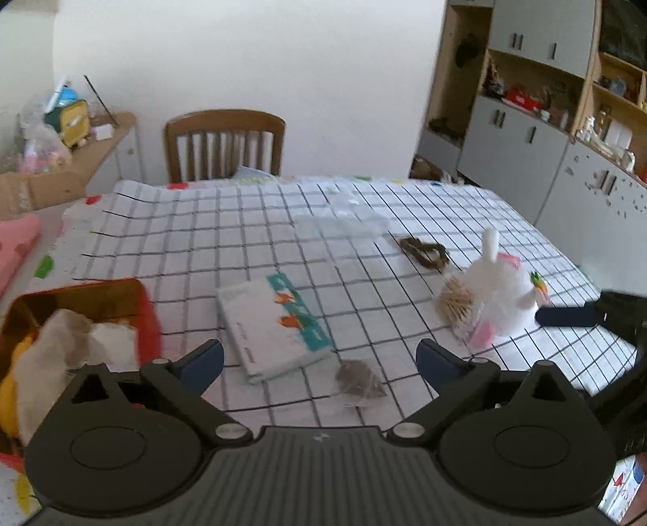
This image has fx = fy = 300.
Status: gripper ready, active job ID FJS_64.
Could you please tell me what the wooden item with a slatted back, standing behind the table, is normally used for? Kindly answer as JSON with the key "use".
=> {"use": "sitting on"}
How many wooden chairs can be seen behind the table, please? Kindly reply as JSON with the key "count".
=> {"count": 1}
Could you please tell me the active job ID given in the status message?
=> FJS_64
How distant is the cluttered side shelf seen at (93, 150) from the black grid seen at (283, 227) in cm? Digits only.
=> 67.1
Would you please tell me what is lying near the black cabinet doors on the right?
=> The cabinet doors on the right are actually white, not black.
